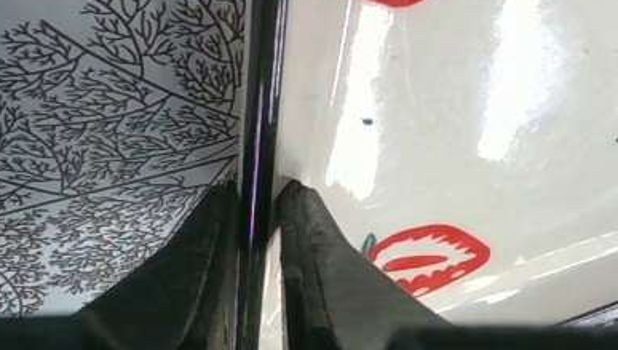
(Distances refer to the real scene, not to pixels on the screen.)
From point (554,336) to point (82,138) it is 109 millimetres.
The depth at point (406,163) is 177 millimetres.
In the real scene, point (439,53) and point (21,195) are separated by 92 millimetres, point to point.
The range from the camera to point (82,138) is 127 millimetres.
Point (508,107) is more remote from the camera than point (500,15) by 28 millimetres.
Between point (554,336) and point (439,53), the one closer to the camera is point (554,336).
Relative to the camera, point (21,195) sits at a depth of 133 millimetres.
